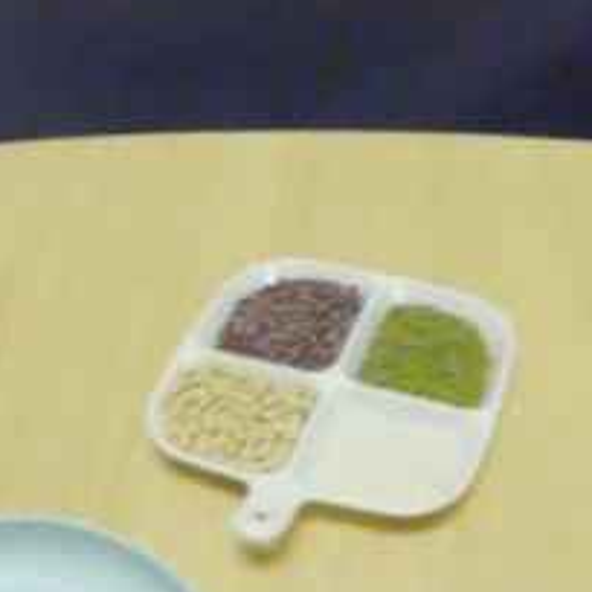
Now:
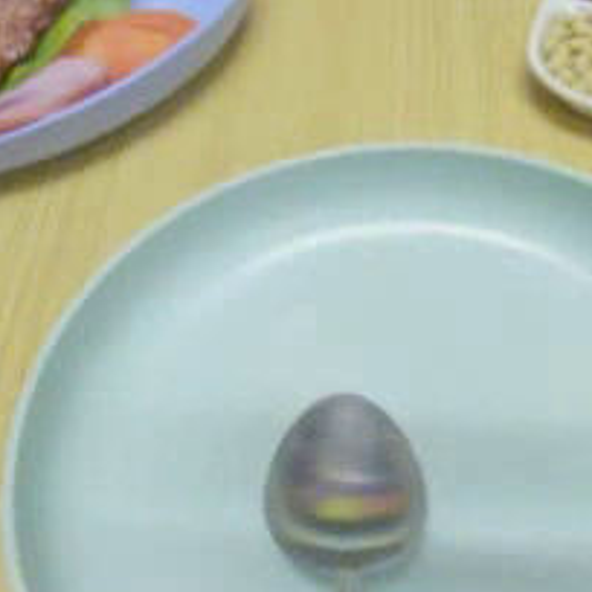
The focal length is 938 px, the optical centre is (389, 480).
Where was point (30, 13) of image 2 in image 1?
out of view
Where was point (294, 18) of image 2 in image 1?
[11, 351]
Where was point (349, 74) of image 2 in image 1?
[25, 420]
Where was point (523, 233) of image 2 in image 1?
[97, 572]
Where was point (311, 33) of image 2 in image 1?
[21, 365]
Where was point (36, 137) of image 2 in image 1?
out of view
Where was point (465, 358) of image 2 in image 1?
out of view
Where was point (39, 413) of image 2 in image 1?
out of view
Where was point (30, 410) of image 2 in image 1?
out of view
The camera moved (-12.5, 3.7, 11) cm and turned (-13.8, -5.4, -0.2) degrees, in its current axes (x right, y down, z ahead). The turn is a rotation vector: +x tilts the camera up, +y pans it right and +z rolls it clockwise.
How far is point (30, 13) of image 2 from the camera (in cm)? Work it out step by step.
Match in image 1: out of view, so can't triangulate
Depth by eye ≈ 31.9 cm
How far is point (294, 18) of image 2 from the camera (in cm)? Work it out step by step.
Match in image 1: (11, 351)
Lens distortion: too large to triangulate
Depth by eye ≈ 34.7 cm
